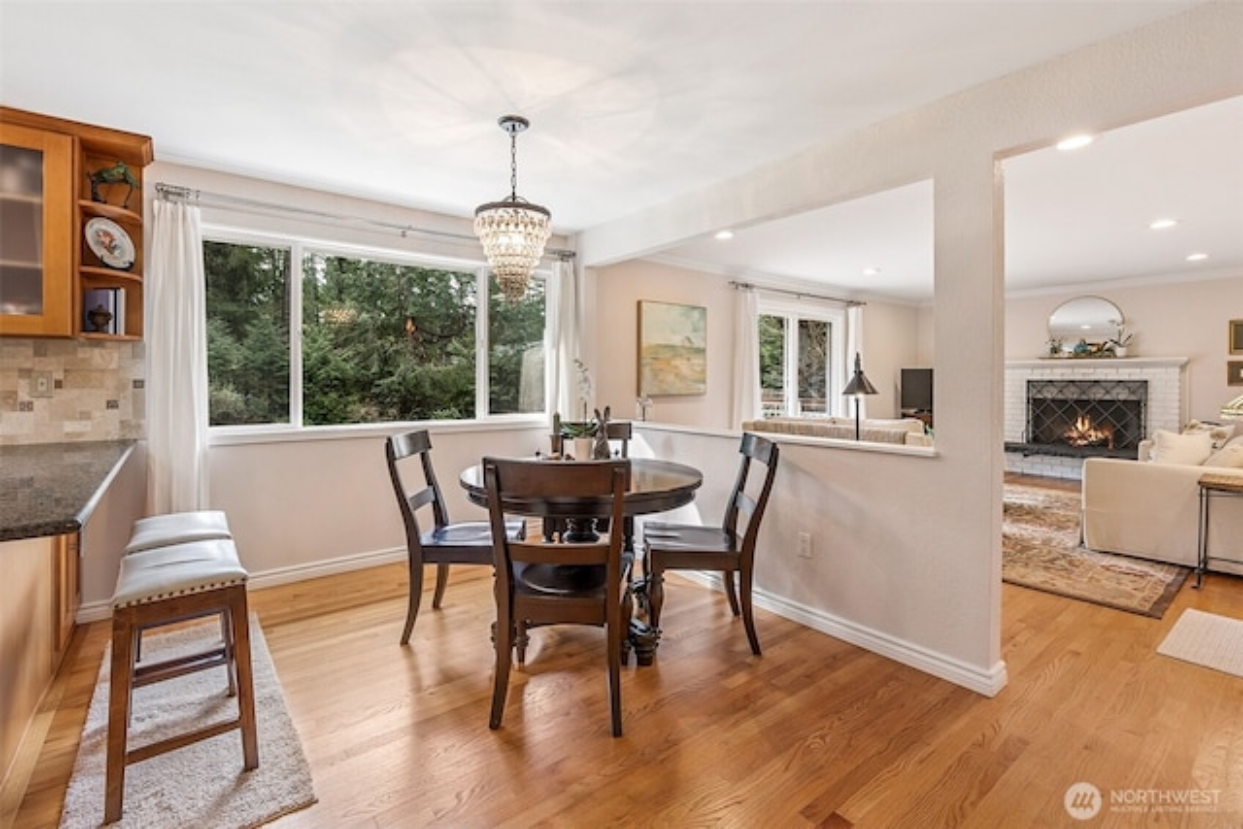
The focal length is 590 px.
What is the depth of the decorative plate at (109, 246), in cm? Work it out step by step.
Edge pixels: (89, 218), (130, 269)
True span ≈ 31.7 cm
Apparent span = sqrt((130 - 89)^2 + (269 - 218)^2) = 65 px
Distance from the camera = focal length * true span / apparent span = 590 * 31.7 / 65 = 287.7 cm
